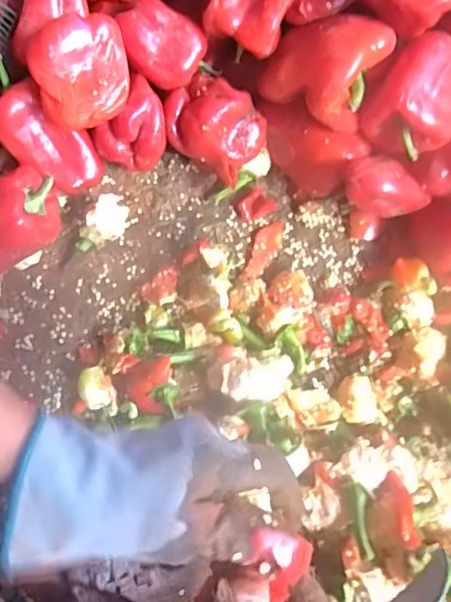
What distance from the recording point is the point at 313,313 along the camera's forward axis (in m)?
0.513

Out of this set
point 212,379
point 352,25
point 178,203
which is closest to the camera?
point 352,25

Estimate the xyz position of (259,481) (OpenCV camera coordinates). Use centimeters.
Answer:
(1.5, 8.7, 28.5)

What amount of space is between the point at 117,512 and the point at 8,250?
0.257 m

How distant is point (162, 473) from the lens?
26.3 cm

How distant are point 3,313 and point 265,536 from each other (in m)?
0.334

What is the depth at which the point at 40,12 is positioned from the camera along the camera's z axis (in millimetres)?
432

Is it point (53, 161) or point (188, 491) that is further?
point (53, 161)

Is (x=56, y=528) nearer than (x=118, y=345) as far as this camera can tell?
Yes

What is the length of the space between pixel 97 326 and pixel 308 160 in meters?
0.250

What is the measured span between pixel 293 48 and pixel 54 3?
0.209 meters

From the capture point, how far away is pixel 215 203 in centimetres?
54.6

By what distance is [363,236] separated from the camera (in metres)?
0.544

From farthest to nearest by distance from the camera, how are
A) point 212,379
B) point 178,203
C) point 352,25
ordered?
1. point 178,203
2. point 212,379
3. point 352,25

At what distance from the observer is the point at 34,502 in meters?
0.250

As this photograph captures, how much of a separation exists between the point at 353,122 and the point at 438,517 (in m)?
0.312

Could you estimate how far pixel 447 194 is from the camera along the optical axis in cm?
47.6

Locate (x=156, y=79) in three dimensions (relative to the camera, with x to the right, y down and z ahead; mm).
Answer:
(-61, -196, 463)

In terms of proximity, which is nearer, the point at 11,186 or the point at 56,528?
the point at 56,528

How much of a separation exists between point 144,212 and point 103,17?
7.47 inches

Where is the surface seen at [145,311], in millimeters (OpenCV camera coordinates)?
(-75, 9, 508)

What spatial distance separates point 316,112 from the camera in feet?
1.445

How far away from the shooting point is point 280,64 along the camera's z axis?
0.446 m
